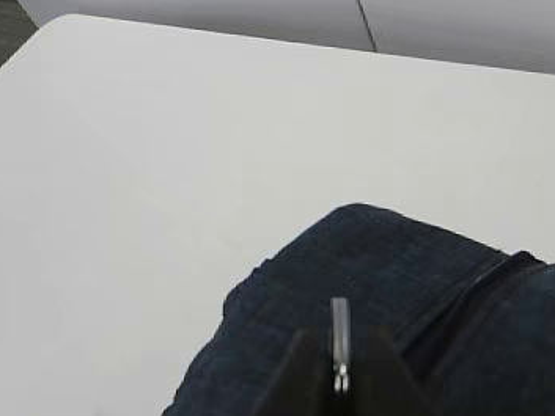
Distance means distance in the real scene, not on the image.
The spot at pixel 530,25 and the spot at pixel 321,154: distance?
Around 16.3cm, point to point.

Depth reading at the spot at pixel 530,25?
50.3cm.

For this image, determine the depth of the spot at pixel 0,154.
The spot at pixel 0,154 sits about 65.5cm away.

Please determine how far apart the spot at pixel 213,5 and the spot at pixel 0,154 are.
Straight line: 21.4cm.

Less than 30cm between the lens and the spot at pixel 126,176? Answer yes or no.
No

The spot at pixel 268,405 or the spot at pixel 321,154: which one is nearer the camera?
It's the spot at pixel 268,405.

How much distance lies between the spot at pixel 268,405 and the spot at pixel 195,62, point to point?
Approximately 57.5cm.

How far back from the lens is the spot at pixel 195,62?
Somewhere near 64.5cm.

